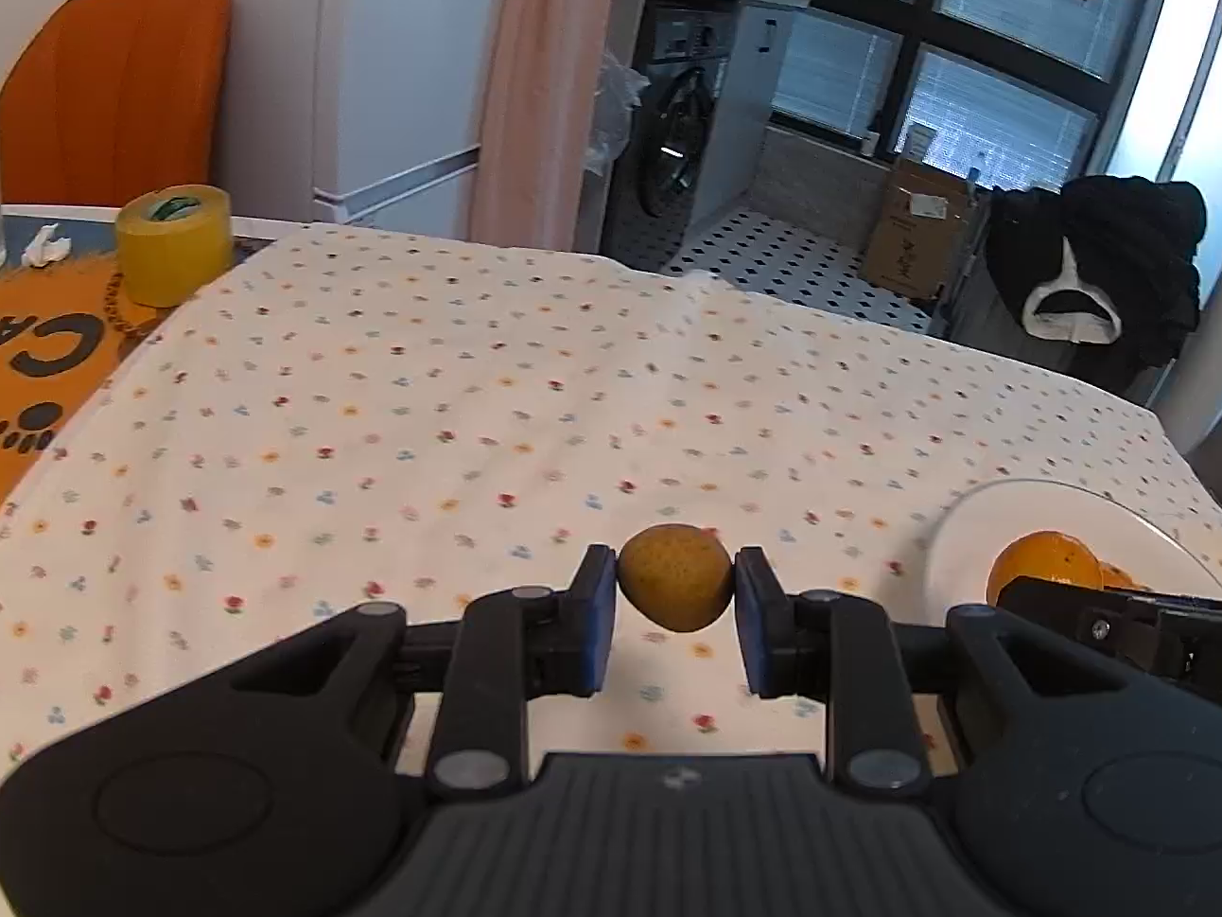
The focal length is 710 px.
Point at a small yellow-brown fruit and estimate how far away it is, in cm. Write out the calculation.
Position in the image: (674, 586)
Opposite edges: (675, 523), (675, 632)
Span in the image = 632 - 523 = 109 px
Physical span: about 2.3 cm
Distance = focal length * physical span / span in the image = 710 * 2.3 / 109 = 15.0 cm
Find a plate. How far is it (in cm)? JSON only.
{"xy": [1131, 522], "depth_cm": 30.8}
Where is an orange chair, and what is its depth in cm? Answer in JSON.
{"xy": [110, 87], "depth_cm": 68.7}
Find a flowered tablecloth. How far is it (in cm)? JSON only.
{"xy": [460, 409], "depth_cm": 32.2}
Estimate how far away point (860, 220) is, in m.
2.643
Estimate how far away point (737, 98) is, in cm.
217.3
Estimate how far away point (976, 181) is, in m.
2.495
